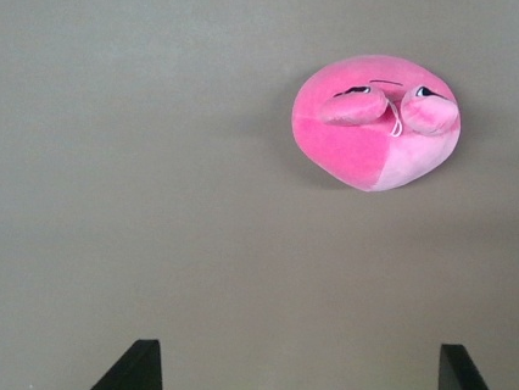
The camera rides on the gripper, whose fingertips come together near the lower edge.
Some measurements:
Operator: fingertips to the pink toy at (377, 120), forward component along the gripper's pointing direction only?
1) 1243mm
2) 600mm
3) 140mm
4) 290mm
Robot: 4
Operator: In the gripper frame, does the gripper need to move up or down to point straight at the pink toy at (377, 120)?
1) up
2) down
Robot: 1
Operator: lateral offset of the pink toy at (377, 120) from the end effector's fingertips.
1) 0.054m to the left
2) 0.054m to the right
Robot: 2
